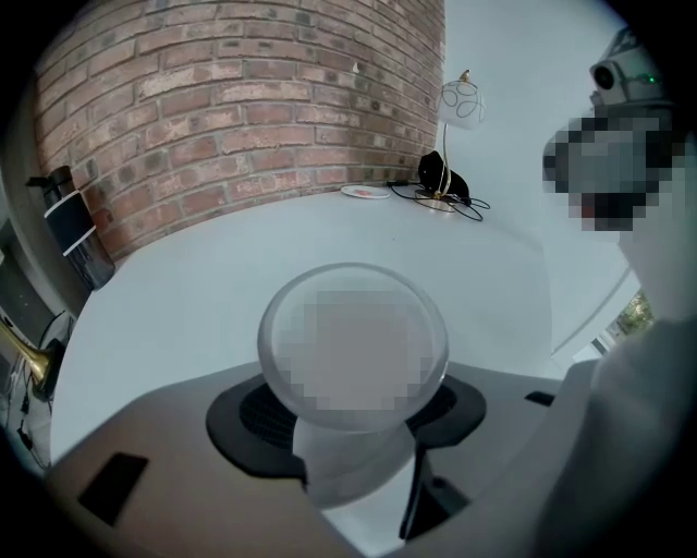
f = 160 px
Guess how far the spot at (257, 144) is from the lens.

29.7 cm

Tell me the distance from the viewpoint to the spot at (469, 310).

15.6 cm

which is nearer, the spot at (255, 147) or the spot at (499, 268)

The spot at (499, 268)

